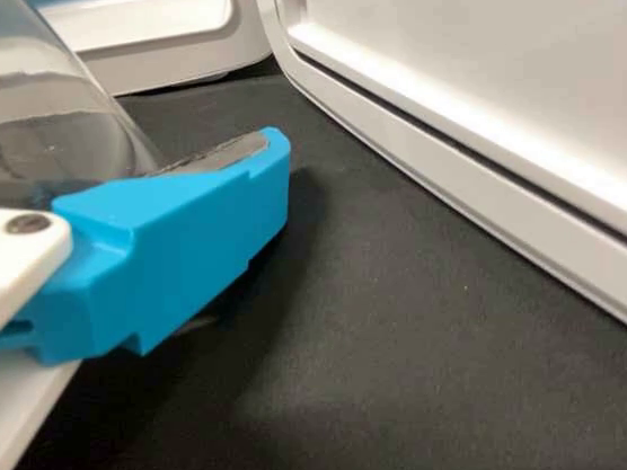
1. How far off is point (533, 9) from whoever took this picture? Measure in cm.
Approximately 10.1 centimetres.
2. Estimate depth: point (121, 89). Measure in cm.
Approximately 26.2 centimetres.
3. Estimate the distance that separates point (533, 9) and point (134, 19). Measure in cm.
Approximately 23.1 centimetres.
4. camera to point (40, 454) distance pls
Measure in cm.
Approximately 11.8 centimetres.
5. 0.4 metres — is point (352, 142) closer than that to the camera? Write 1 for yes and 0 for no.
1
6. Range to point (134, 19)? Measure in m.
Approximately 0.268 metres.
